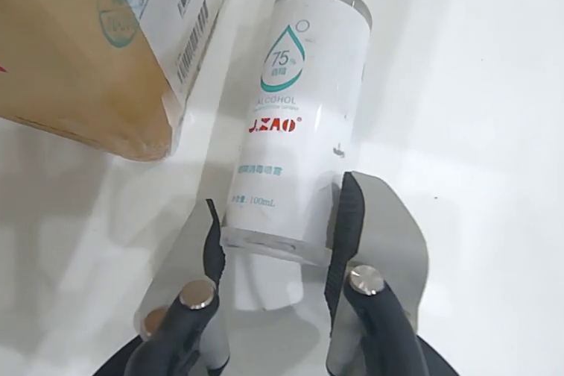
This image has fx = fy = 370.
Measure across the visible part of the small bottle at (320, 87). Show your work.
Actual size ≈ 3.5 cm
Opposite edges: (262, 74), (357, 96)
Size in pixels = √((357 - 262)² + (96 - 74)²) = 98 px
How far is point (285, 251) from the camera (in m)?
0.108
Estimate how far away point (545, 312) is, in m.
0.150
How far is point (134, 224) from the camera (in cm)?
14.9
